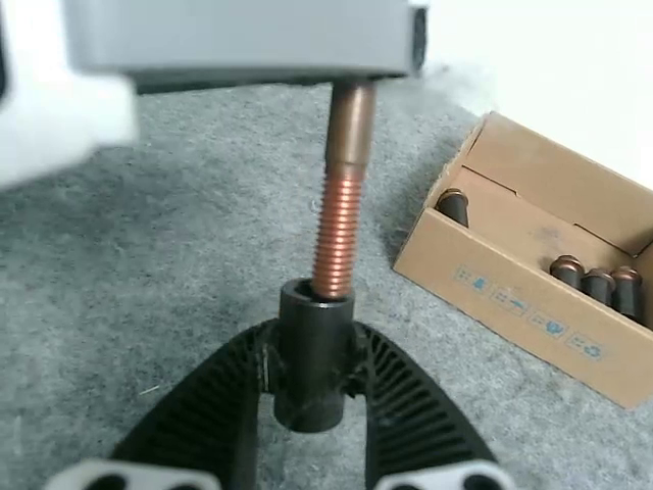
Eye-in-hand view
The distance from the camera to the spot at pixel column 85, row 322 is 8.1 inches.
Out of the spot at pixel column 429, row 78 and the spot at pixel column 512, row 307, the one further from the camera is the spot at pixel column 429, row 78.
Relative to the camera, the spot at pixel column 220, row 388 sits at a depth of 3.6 inches.
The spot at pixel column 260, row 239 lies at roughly 10.5 inches from the camera.
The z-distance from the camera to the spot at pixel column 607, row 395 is 10.0 inches.
